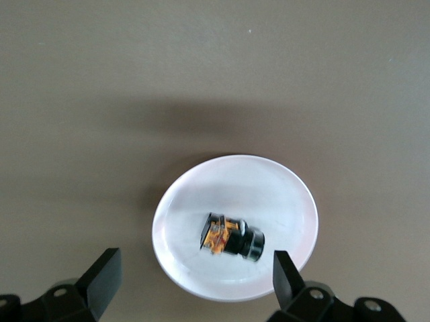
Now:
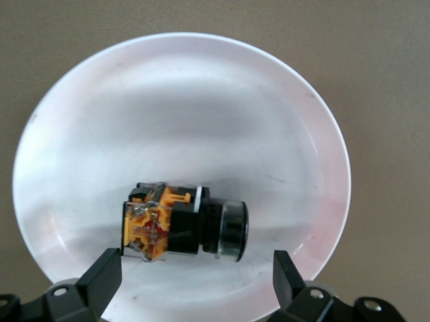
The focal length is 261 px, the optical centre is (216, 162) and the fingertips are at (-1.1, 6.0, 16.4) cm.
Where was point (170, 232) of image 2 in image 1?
[227, 242]
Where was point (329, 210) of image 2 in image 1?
[304, 243]
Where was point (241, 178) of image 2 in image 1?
[262, 220]
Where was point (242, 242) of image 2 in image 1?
[260, 253]
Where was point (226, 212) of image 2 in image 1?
[254, 237]
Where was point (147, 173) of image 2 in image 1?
[215, 208]
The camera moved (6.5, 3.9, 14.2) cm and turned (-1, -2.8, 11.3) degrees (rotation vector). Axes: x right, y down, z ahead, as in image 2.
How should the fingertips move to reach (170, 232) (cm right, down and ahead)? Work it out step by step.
Same point in image 1: (227, 242)
Lens distortion: small
Without the rotation = (227, 242) rotated by (1, 2.8, -11.3) degrees = (255, 232)
Disparity in x = 255 - 170 = 85 px
Pixels from centre = 255 - 216 = 39 px
Depth = (focal length * move right - pixels from centre * move ahead) / disparity = (261 * 6.5 - 39 * 14.2) / 85 = (1696.5 - 553.8) / 85 = 1142.7 / 85 = 13.4 cm
Right of the camera = (x - centre x) * depth / focal length = (170 - 216) * 13.4 / 261 = -2.4 cm
Down from the camera = (y - centre y) * depth / focal length = (232 - 162) * 13.4 / 261 = 3.6 cm
From the fingertips = (right, down, depth) - fingertips = (-2.4, 3.6, 13.4) - (-1.1, 6.0, 16.4) = (-1.3, -2.4, -3.0) cm
If I closed now, would that point be between the fingertips? no
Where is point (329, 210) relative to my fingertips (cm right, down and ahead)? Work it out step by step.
Same point in image 1: (304, 243)
Lens distortion: small
Without the rotation = (304, 243) rotated by (1, 2.8, -11.3) degrees = (332, 219)
Disparity in y = 219 - 210 = 9 px, too small to triangulate
Depth by eye ~ 16.2 cm
Right of the camera = (x - centre x) * depth / focal length = (329 - 216) * 16.2 / 261 = 7.0 cm
Down from the camera = (y - centre y) * depth / focal length = (210 - 162) * 16.2 / 261 = 3.0 cm
From the fingertips = (right, down, depth) - fingertips = (7.0, 3.0, 16.2) - (-1.1, 6.0, 16.4) = (8.1, -3.0, -0.2) cm
If I closed now, would that point be between the fingertips? no
